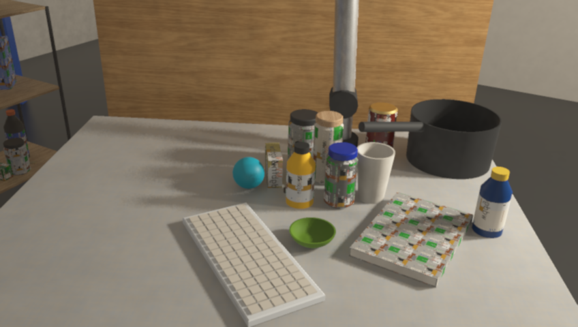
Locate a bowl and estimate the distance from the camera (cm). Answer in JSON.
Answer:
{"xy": [312, 231], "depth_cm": 100.9}

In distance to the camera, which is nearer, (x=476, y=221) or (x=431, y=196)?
(x=476, y=221)

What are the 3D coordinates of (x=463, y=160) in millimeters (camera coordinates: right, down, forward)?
(378, -7, 1189)

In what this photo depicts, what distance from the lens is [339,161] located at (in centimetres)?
104.0

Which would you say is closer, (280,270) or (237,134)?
(280,270)

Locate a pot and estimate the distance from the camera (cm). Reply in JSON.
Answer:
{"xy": [446, 144], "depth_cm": 118.0}

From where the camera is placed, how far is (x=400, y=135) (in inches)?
55.76

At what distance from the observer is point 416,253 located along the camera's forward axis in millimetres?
937

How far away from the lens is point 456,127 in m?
1.355

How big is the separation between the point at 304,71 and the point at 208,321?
874 millimetres

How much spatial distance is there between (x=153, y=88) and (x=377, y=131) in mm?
733

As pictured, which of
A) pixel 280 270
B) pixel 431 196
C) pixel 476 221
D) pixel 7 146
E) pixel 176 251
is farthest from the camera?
pixel 7 146

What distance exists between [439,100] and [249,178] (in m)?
0.529

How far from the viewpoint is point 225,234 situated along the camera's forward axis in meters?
0.972

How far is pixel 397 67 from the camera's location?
1.491 m

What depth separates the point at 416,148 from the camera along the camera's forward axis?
124.0 centimetres

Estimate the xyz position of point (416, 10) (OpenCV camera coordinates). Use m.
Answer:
(0.330, -0.397, 1.419)

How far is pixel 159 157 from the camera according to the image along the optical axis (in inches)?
50.01

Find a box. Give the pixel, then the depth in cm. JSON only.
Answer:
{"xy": [273, 165], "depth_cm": 113.1}

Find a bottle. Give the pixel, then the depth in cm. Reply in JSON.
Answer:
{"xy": [493, 204], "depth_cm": 98.2}

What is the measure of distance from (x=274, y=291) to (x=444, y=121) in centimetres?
72.2
